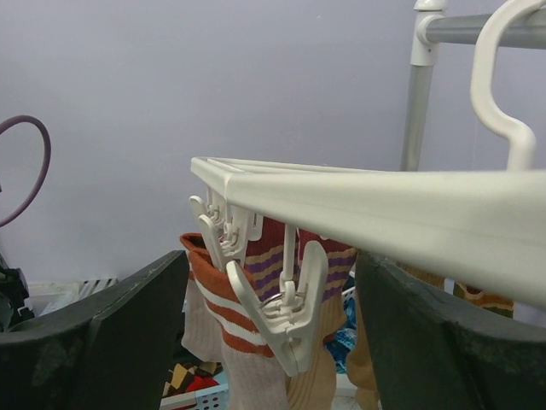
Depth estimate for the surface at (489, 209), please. roughly 7 cm
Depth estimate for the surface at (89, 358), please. roughly 7 cm
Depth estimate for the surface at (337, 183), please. roughly 10 cm
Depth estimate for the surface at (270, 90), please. roughly 79 cm
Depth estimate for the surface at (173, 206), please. roughly 88 cm
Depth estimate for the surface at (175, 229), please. roughly 90 cm
